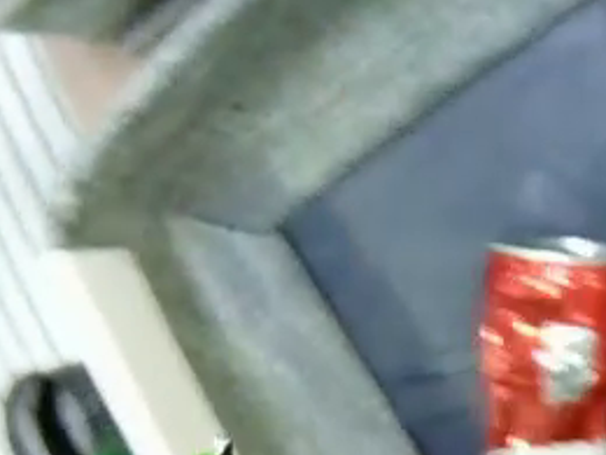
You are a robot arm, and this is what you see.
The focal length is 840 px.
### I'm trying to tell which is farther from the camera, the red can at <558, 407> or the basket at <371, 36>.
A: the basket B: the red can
A

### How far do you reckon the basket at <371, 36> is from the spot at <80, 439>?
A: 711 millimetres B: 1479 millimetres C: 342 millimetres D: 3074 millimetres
C

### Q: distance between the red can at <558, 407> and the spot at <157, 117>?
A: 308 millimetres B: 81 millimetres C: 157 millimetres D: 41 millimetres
C

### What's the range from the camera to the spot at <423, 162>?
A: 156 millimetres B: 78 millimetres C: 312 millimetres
C

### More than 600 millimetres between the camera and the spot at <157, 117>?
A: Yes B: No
B

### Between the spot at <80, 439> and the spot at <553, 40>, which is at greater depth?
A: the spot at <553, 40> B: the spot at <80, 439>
B

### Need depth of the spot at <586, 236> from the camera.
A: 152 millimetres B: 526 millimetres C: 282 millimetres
C

